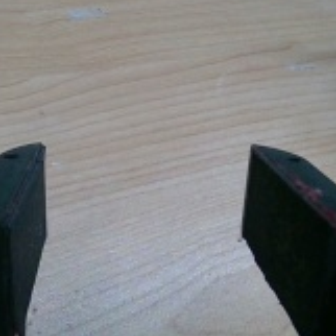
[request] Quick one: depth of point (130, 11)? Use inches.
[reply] Looks like 10.6 in.
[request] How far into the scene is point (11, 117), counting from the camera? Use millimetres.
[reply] I'd estimate 185 mm.
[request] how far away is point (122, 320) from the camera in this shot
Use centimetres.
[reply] Depth: 13.6 cm.
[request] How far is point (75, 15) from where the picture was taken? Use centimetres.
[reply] Roughly 25.3 cm.
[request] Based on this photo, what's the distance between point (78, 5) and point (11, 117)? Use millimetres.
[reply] 109 mm or so.
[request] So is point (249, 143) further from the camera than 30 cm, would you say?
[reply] No
